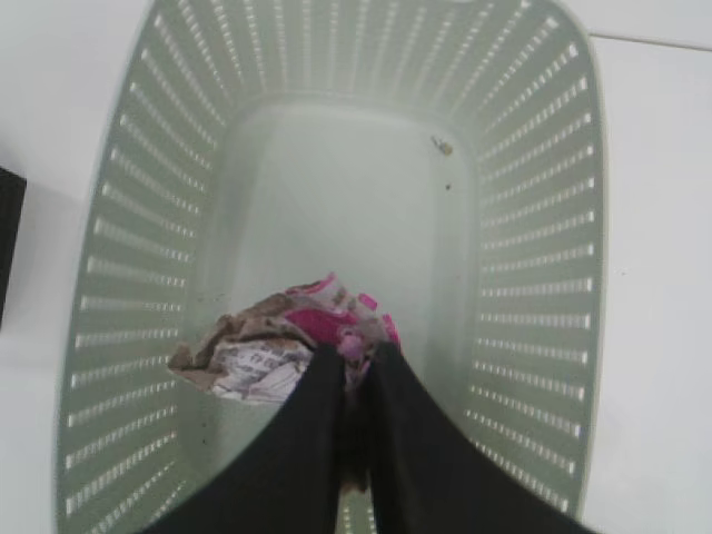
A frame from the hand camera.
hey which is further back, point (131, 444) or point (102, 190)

Point (131, 444).

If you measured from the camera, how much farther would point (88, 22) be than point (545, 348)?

6.1 cm.

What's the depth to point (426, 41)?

21.8 cm.

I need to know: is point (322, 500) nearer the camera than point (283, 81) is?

Yes.

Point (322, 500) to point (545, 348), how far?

15.2 cm.

